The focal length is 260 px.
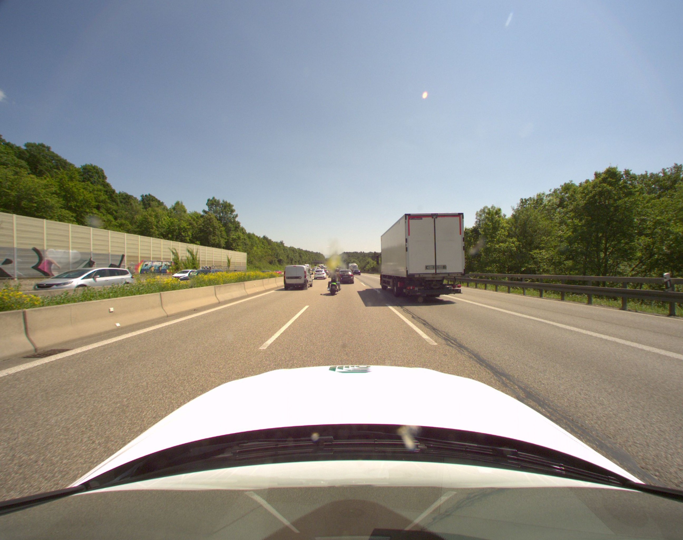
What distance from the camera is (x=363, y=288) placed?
66.4 feet

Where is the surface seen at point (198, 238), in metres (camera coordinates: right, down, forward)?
(-32.68, -6.52, 56.31)

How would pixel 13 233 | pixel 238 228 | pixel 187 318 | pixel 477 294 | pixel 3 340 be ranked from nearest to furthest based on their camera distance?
pixel 3 340 → pixel 187 318 → pixel 477 294 → pixel 13 233 → pixel 238 228

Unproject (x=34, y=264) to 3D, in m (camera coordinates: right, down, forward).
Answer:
(-26.10, -0.31, 21.38)

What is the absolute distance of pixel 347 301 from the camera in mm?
12188

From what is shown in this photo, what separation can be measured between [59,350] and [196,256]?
45.0 meters

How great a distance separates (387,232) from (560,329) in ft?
34.9

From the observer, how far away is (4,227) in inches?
762

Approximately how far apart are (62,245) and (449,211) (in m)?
32.9

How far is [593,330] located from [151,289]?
13.1m

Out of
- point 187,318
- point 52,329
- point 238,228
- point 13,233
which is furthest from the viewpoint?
point 238,228

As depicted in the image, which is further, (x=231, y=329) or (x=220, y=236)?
(x=220, y=236)

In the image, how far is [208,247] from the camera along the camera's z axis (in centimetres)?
5646

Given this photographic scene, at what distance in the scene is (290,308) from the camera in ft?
33.4

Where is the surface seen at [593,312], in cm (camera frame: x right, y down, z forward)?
(825, 143, 852)

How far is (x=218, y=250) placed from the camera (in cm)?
5325

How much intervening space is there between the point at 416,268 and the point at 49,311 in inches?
422

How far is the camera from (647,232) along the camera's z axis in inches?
689

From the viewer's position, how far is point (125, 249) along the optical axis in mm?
30183

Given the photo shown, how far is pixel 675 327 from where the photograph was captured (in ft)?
20.4

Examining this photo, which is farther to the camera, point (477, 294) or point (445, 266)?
point (477, 294)

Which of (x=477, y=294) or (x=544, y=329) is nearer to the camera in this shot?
(x=544, y=329)

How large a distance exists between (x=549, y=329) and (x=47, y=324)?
36.5ft
